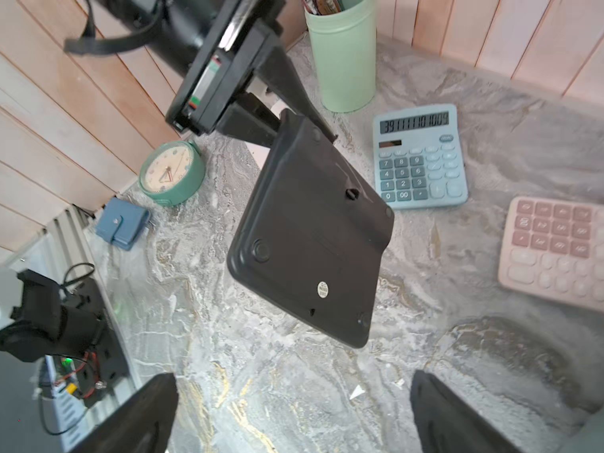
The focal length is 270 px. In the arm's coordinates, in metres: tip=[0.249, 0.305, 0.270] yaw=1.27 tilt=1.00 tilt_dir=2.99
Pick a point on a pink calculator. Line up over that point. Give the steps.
Pink calculator: pixel (582, 255)
Spot straight below the gripper: (347, 394)
Error right in the image ≈ 0.269 m
Error up in the image ≈ 0.125 m
Image right, in the arm's axes = (cos(yaw), sin(yaw)) = (cos(1.27), sin(1.27)) = (0.296, 0.955)
Image up, in the arm's axes = (-sin(yaw), cos(yaw)) = (-0.955, 0.296)
Move = error right × image right + error up × image up = 0.269 × (0.296, 0.955) + 0.125 × (-0.955, 0.296) = (-0.040, 0.294) m
New position = tip + move = (0.249, 0.305) + (-0.040, 0.294) = (0.209, 0.599) m
Distance to move = √((-0.040)² + 0.294²) = 0.297 m
Lined up before the move (within 0.02 m)? 0.297 ≥ 0.02, so no
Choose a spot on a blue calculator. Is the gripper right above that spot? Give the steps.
Blue calculator: pixel (421, 162)
Spot straight below the gripper: (347, 394)
Error right in the image ≈ 0.135 m
Error up in the image ≈ 0.280 m
Image right, in the arm's axes = (cos(yaw), sin(yaw)) = (cos(1.27), sin(1.27)) = (0.296, 0.955)
Image up, in the arm's axes = (-sin(yaw), cos(yaw)) = (-0.955, 0.296)
Move = error right × image right + error up × image up = 0.135 × (0.296, 0.955) + 0.280 × (-0.955, 0.296) = (-0.227, 0.212) m
New position = tip + move = (0.249, 0.305) + (-0.227, 0.212) = (0.022, 0.517) m
Distance to move = √((-0.227)² + 0.212²) = 0.311 m
Lined up (within 0.02 m)? 0.311 ≥ 0.02, so no
